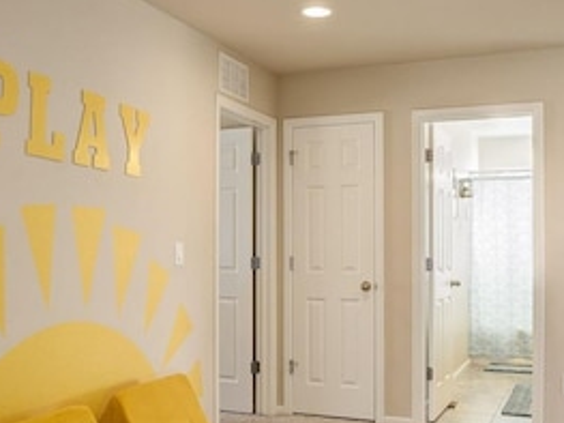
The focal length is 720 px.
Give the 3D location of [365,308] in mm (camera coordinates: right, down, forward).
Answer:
(559, 644, 4728)

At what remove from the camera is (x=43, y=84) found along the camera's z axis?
115 inches

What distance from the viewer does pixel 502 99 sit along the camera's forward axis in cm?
445

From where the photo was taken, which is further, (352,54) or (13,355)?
(352,54)

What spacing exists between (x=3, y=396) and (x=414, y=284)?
270 centimetres

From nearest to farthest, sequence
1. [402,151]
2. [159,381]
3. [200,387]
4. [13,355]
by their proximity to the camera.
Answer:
[13,355]
[159,381]
[200,387]
[402,151]

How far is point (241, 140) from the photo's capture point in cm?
506

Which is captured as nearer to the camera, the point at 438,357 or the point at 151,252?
the point at 151,252

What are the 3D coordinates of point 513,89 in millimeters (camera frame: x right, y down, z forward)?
(1436, -751, 4438)

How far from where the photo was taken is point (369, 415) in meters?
4.67

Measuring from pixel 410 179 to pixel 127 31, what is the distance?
6.79ft

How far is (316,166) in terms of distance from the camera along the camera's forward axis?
16.1 ft

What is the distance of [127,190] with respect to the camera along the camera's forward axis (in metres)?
3.42

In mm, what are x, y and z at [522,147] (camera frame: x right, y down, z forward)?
(2426, -642, 7203)

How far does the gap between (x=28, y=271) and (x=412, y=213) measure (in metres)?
2.60

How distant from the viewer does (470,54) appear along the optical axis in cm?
450

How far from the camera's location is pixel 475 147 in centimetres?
715

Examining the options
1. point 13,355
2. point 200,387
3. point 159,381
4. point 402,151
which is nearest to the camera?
point 13,355

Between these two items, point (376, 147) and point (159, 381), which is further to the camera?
point (376, 147)

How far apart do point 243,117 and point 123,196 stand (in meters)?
1.43

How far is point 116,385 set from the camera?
325 centimetres

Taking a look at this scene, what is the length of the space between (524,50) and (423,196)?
1.08 metres

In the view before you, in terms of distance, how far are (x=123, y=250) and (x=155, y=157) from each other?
1.78ft
